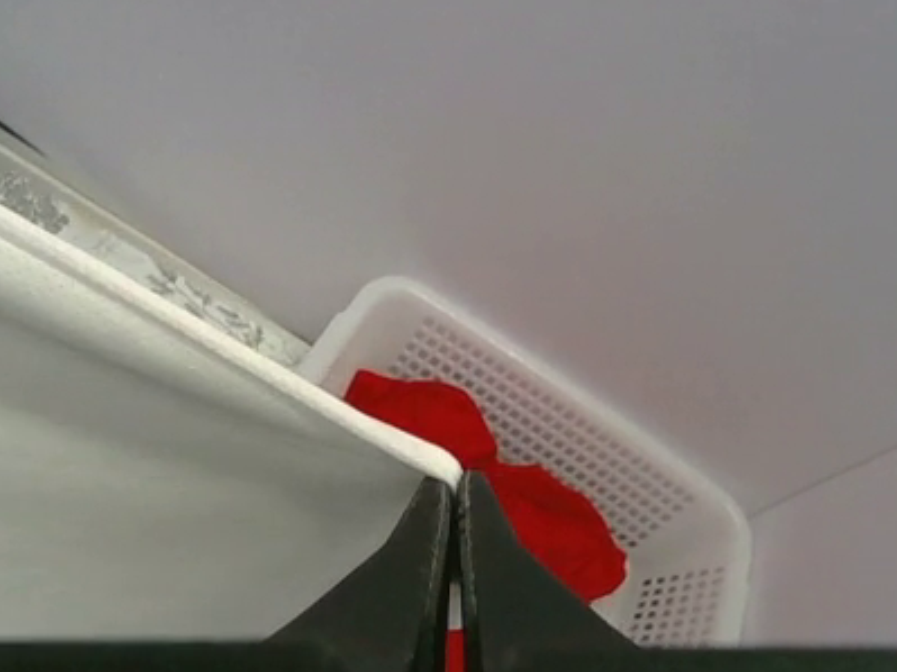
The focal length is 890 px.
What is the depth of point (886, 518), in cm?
55.4
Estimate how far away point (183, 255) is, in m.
0.697
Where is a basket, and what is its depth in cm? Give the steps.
Pixel: (680, 527)
Opposite edges: (353, 302), (742, 618)
Size in pixels = √((742 - 353)² + (618 - 302)²) = 501 px
True size ≈ 35.4 cm
Distance from the camera = focal length × true size / size in pixels = 890 × 35.4 / 501 = 62.9 cm
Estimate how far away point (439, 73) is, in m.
0.502
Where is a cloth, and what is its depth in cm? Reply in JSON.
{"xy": [560, 527], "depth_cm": 67.9}
